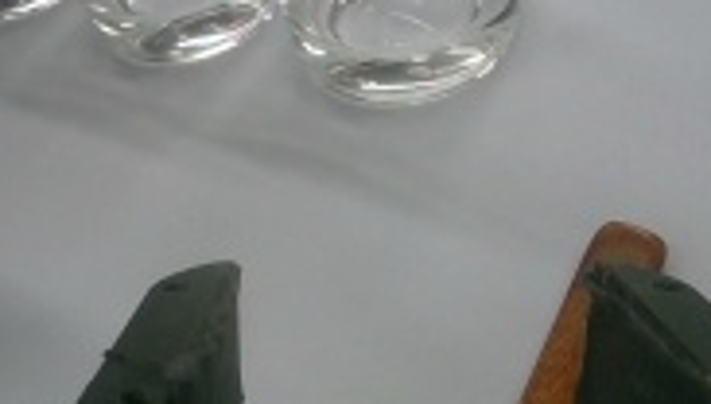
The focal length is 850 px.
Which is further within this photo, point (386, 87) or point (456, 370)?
point (386, 87)

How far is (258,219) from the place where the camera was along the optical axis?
0.706ft

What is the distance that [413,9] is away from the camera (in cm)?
21.2

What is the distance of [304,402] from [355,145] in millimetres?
75

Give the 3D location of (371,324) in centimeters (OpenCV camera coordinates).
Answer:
(0.3, 2.8, 19.0)

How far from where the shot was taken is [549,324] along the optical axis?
18.3cm

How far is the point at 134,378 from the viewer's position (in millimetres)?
74

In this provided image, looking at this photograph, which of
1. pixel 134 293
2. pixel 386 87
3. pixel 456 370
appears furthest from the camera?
pixel 386 87

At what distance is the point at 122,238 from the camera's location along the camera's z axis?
0.219 metres

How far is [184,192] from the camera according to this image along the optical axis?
8.90 inches

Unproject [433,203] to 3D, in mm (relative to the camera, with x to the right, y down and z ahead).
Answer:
(19, 1, 209)

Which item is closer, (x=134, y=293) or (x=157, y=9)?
(x=134, y=293)

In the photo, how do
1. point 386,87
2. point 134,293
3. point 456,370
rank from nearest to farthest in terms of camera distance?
1. point 456,370
2. point 134,293
3. point 386,87

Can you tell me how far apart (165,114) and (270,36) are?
0.041 m

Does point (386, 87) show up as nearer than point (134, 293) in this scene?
No

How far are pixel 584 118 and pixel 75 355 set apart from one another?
139mm

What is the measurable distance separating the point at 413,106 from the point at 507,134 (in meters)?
0.027

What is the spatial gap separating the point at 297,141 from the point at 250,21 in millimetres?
50

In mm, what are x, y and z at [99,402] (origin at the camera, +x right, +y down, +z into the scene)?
(-22, 17, 70)

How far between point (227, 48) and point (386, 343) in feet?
0.383

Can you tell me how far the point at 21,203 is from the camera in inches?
9.22

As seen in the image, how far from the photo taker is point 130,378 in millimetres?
74

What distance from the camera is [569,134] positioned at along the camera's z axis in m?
0.216
